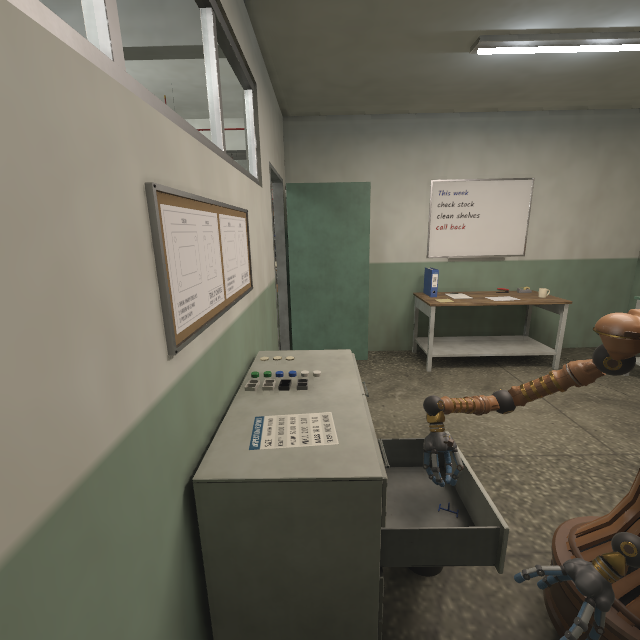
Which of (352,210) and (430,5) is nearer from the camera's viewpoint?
(430,5)

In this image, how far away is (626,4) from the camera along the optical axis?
201.7cm

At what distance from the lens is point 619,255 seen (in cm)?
421.9

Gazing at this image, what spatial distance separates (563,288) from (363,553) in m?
4.53

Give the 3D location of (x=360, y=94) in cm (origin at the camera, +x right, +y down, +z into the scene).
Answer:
(38.6, -214.9, 327.5)

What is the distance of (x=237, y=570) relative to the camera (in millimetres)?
1076

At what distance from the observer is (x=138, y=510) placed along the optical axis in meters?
0.75

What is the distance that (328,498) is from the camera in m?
1.01

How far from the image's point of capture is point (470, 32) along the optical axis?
227.4 cm

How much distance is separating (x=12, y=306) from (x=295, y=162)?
394.9 centimetres

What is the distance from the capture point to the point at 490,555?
1.11 meters

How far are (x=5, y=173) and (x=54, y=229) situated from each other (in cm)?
9.6

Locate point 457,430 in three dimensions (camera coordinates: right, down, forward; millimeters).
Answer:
(1087, 874, 2718)

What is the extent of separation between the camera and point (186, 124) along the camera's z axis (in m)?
1.11

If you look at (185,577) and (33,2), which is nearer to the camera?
(33,2)

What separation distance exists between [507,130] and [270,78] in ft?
8.91

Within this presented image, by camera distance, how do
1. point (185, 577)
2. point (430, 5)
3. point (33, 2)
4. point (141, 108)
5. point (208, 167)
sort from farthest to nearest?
point (430, 5) → point (208, 167) → point (185, 577) → point (141, 108) → point (33, 2)

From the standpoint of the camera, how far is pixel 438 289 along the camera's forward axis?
4.33m

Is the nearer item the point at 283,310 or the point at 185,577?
the point at 185,577

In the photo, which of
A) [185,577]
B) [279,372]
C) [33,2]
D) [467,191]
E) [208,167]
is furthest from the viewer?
[467,191]

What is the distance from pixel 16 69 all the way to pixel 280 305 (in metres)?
3.58

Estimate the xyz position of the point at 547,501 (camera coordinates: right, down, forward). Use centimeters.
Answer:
(132.3, 105.5, 199.8)

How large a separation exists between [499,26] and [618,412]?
3.10m
